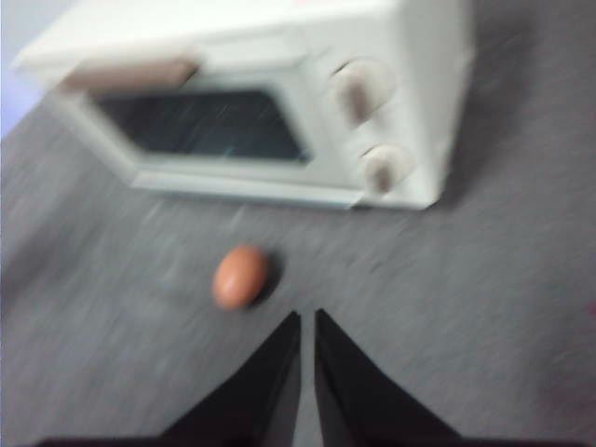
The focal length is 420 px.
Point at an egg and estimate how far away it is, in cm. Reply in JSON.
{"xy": [241, 277], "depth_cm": 35.9}
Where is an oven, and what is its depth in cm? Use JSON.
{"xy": [278, 101], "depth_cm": 31.4}
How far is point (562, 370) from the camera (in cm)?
27.2
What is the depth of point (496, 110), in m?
0.424
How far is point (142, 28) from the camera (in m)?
0.313
